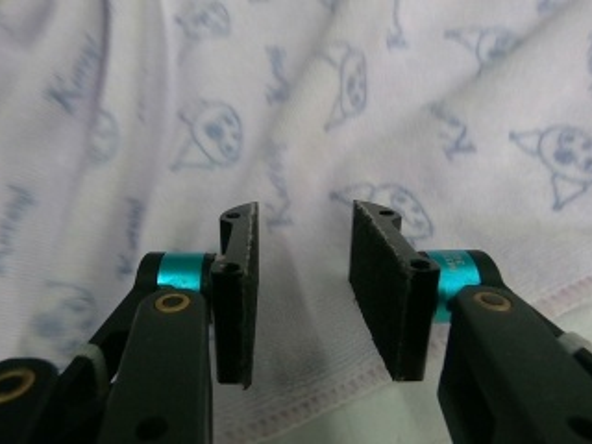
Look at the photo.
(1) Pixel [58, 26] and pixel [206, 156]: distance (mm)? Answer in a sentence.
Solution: The actual distance between pixel [58, 26] and pixel [206, 156] is close to 95 millimetres.
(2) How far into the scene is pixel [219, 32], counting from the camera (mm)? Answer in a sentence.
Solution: From the lens, pixel [219, 32] is about 164 millimetres away.
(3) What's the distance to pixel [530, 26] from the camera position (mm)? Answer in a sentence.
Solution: Pixel [530, 26] lies at roughly 157 millimetres from the camera.
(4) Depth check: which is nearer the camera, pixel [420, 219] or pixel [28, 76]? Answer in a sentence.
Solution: Checking pixel [420, 219] against pixel [28, 76], the one with less depth is pixel [420, 219].
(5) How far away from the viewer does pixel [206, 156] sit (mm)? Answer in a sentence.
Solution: The camera is separated from pixel [206, 156] by 150 millimetres.
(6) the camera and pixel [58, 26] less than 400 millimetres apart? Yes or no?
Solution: yes
